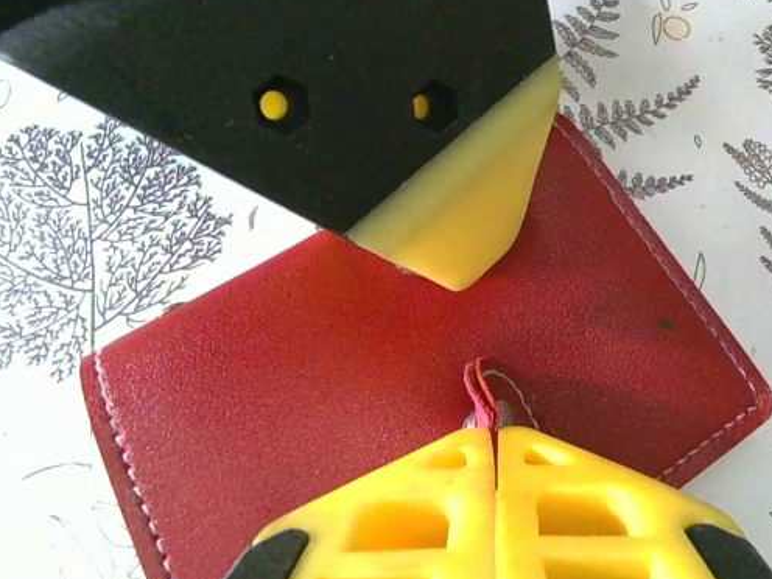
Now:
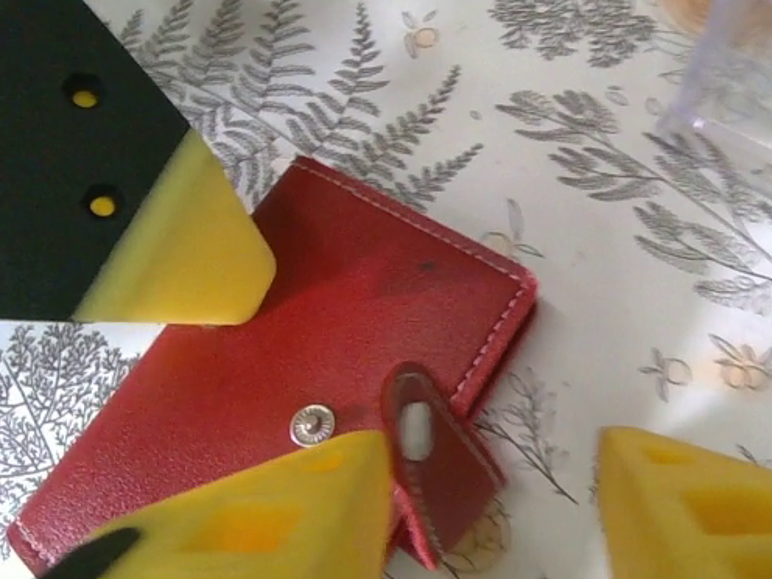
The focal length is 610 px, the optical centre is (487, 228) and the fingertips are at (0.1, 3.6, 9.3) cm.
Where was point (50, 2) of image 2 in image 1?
out of view
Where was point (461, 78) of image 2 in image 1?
[697, 93]
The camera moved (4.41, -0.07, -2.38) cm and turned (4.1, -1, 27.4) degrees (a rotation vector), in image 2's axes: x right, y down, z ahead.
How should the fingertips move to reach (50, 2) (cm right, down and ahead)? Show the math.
Match in image 1: out of view, so can't triangulate
Depth ≈ 9.1 cm
Right of the camera = (x - centre x) * depth / focal length = (50 - 487) * 9.1 / 610 = -6.5 cm
Down from the camera = (y - centre y) * depth / focal length = (2 - 228) * 9.1 / 610 = -3.4 cm
Offset = (right, down, depth) - fingertips = (-6.5, -3.4, 9.1) - (0.1, 3.6, 9.3) = (-6.6, -7.0, -0.2) cm
Between the fingers? no
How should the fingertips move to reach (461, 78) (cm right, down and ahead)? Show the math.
Match in image 1: (697, 93)
Lens distortion: small
With the camera's turn undone = (697, 93) rotated by (-4.1, 1, -27.4) degrees = (630, 54)
Parallax in x = 630 - 461 = 169 px
Pixels from centre = 630 - 487 = 143 px
Depth = (focal length * move right - pixels from centre * move ahead) / parallax = (610 * 4.41 - 143 * (-2.38)) / 169 = (2690.1 - (-340.34)) / 169 = 3030.44 / 169 = 17.9 cm
Right of the camera = (x - centre x) * depth / focal length = (461 - 487) * 17.9 / 610 = -0.8 cm
Down from the camera = (y - centre y) * depth / focal length = (78 - 228) * 17.9 / 610 = -4.4 cm
Offset = (right, down, depth) - fingertips = (-0.8, -4.4, 17.9) - (0.1, 3.6, 9.3) = (-0.9, -8.0, 8.6) cm
Between the fingers? no
